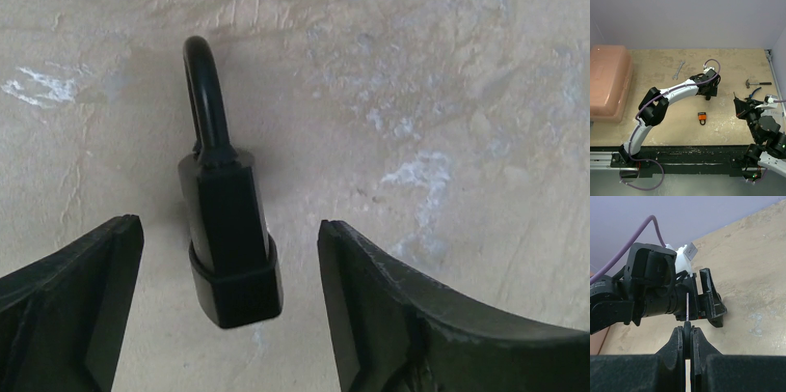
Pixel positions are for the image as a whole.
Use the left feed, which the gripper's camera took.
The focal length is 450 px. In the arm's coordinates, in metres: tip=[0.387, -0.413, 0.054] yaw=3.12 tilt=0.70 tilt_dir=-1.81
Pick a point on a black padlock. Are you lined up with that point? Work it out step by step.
Black padlock: pixel (225, 223)
Spot straight below the gripper: (229, 226)
Offset right in the picture ≈ -0.003 m
Offset up in the picture ≈ 0.007 m
Picture right, in the arm's axes = (cos(yaw), sin(yaw)) = (cos(3.12), sin(3.12)) = (-1.000, 0.022)
Picture up, in the arm's axes = (-sin(yaw), cos(yaw)) = (-0.022, -1.000)
Move = offset right * picture right + offset up * picture up = -0.003 * (-1.000, 0.022) + 0.007 * (-0.022, -1.000) = (0.003, -0.007) m
New position = tip + move = (0.387, -0.413) + (0.003, -0.007) = (0.390, -0.420) m
Distance to move = sqrt(0.003^2 + (-0.007)^2) = 0.008 m
Lined up (within 0.02 m)? 0.008 < 0.02, so yes
